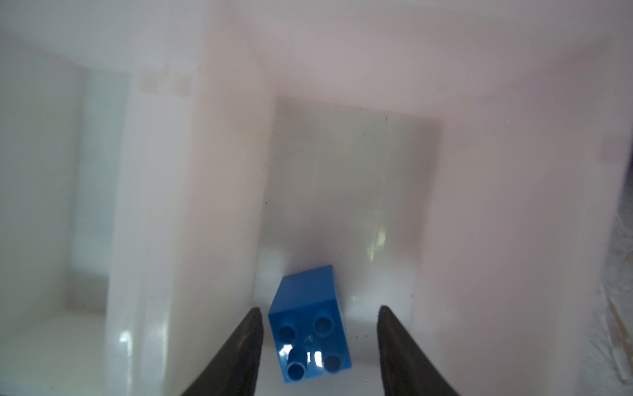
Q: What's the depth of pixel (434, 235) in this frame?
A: 5.0 inches.
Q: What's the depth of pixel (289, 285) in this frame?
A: 4.8 inches.
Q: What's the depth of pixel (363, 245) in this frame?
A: 5.3 inches.
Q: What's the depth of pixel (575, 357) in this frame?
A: 2.3 inches.
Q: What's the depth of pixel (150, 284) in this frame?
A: 2.4 inches.
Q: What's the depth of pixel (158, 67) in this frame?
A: 2.3 inches.
